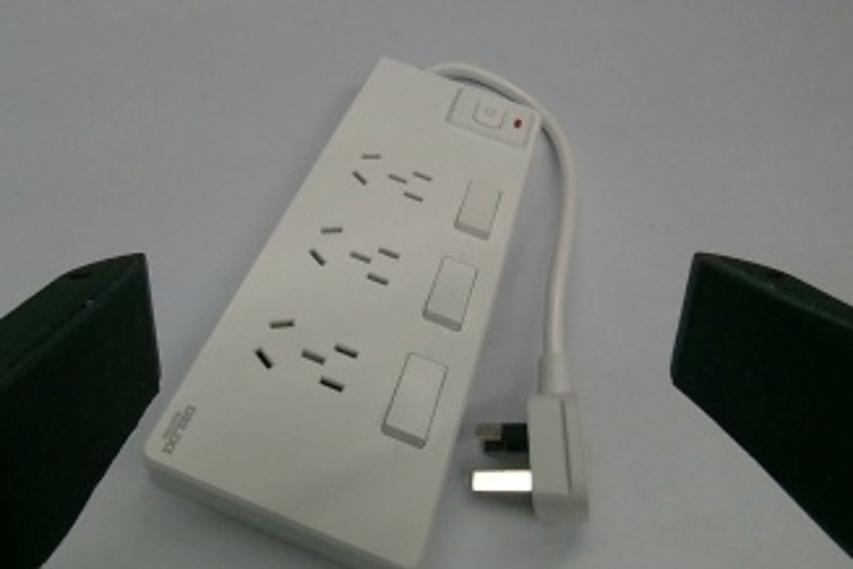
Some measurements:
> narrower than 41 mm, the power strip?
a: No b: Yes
a
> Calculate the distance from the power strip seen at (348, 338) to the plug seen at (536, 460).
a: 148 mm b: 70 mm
b
